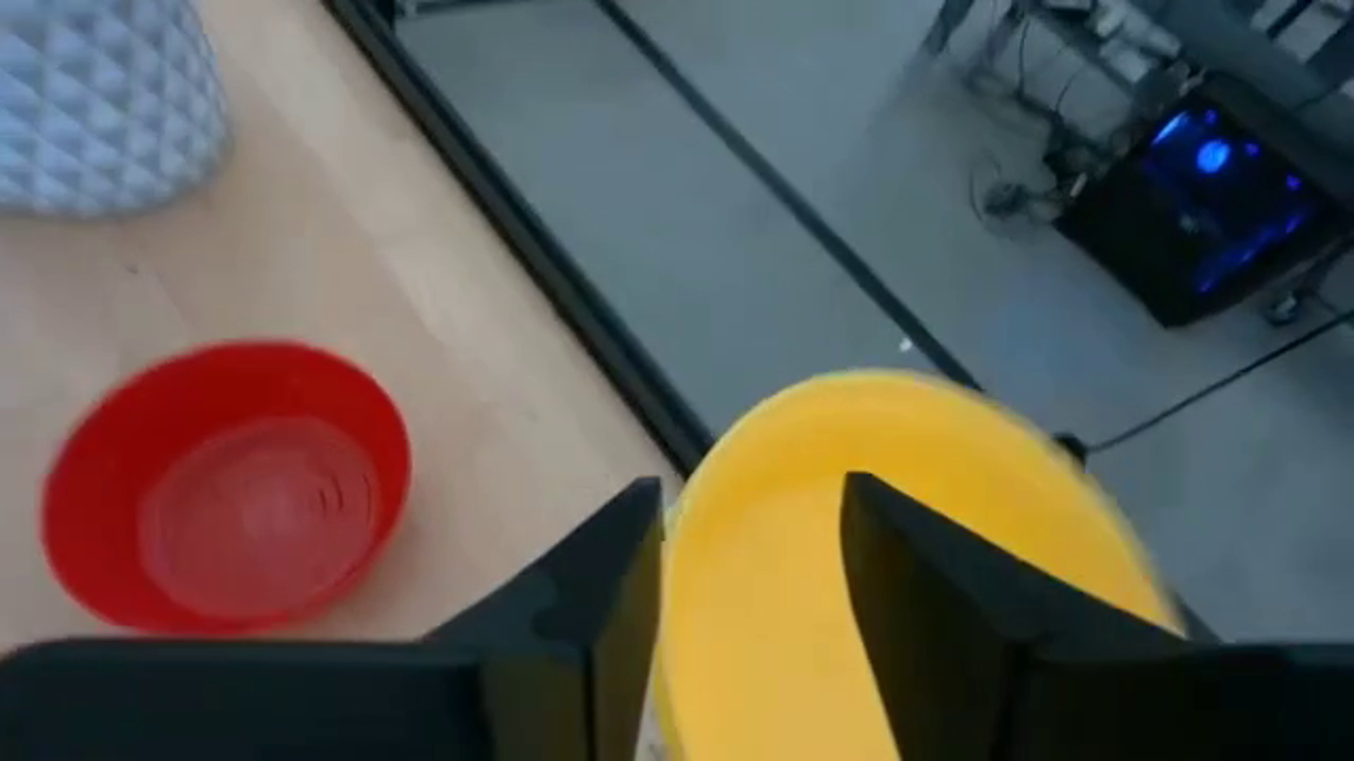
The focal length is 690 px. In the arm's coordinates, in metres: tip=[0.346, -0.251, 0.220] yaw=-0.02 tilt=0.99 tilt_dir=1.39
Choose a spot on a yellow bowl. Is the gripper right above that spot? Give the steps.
Yellow bowl: pixel (769, 696)
Going straight down, the gripper lands at: (579, 722)
Error right in the image ≈ 0.033 m
Error up in the image ≈ -0.012 m, ignoring height (the point only appears above the landing spot because of the viewpoint)
Image right, in the arm's axes = (cos(yaw), sin(yaw)) = (cos(-0.02), sin(-0.02)) = (1.000, -0.020)
Image up, in the arm's axes = (-sin(yaw), cos(yaw)) = (0.020, 1.000)
Move = error right * image right + error up * image up = 0.033 * (1.000, -0.020) + (-0.012) * (0.020, 1.000) = (0.033, -0.013) m
Target = tip + move = (0.346, -0.251) + (0.033, -0.013) = (0.379, -0.264) m
Distance to move = sqrt(0.033^2 + (-0.013)^2) = 0.035 m
Lined up (within 0.02 m)? 0.035 >= 0.02, so no
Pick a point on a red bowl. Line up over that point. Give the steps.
Red bowl: pixel (223, 499)
Going straight down, the gripper lands at: (579, 722)
Error right in the image ≈ -0.158 m
Error up in the image ≈ 0.076 m
Image right, in the arm's axes = (cos(yaw), sin(yaw)) = (cos(-0.02), sin(-0.02)) = (1.000, -0.020)
Image up, in the arm's axes = (-sin(yaw), cos(yaw)) = (0.020, 1.000)
Move = error right * image right + error up * image up = -0.158 * (1.000, -0.020) + 0.076 * (0.020, 1.000) = (-0.156, 0.079) m
Target = tip + move = (0.346, -0.251) + (-0.156, 0.079) = (0.190, -0.172) m
Distance to move = sqrt((-0.156)^2 + 0.079^2) = 0.175 m
Lined up before moving (within 0.02 m)? 0.175 >= 0.02, so no
